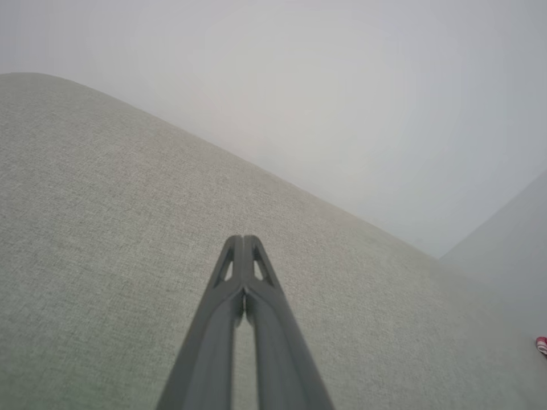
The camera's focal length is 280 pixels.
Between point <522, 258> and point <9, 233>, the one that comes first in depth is point <9, 233>.
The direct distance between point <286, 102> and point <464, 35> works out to 13.4 inches.
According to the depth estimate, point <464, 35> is 20.3 inches from the camera.
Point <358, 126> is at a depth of 24.0 inches.
